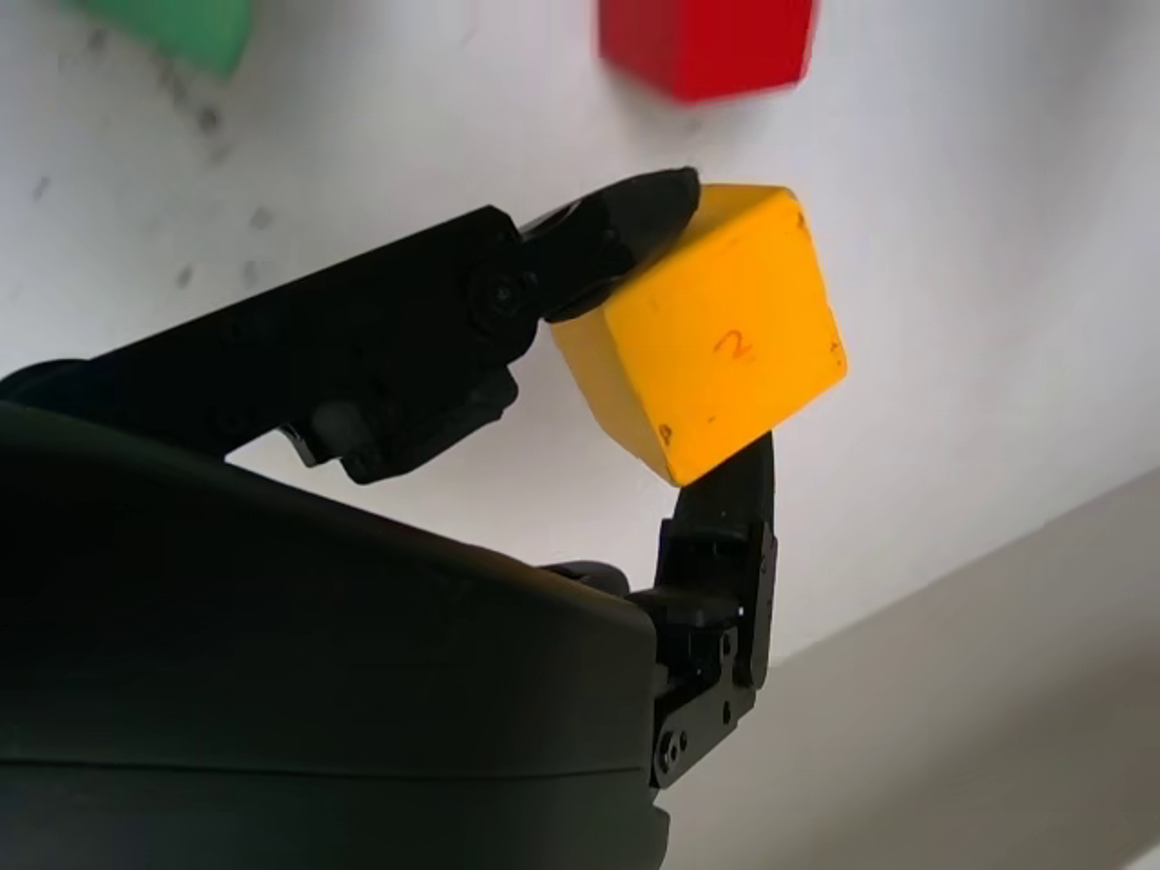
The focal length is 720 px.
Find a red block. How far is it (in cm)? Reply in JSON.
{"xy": [698, 49], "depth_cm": 19.5}
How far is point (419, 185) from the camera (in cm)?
23.4
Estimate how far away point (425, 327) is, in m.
0.08
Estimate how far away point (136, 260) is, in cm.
20.9
